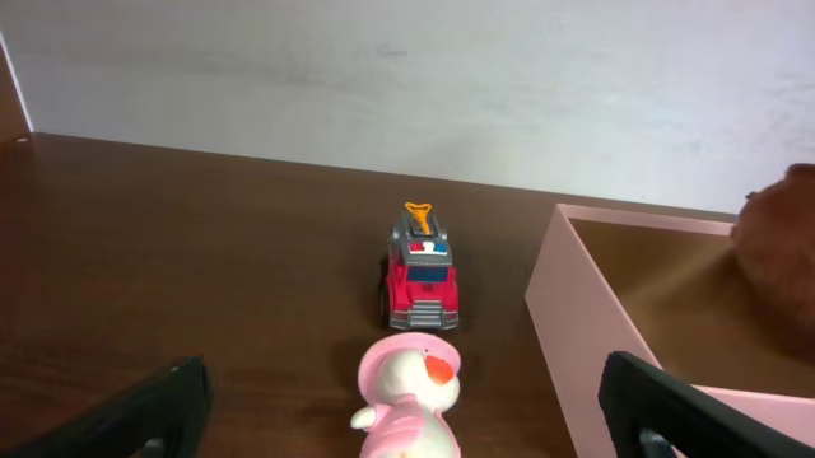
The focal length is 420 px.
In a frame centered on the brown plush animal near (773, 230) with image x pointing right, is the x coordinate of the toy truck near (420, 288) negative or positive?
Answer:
negative
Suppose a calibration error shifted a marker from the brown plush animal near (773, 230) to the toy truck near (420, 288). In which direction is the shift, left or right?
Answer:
left
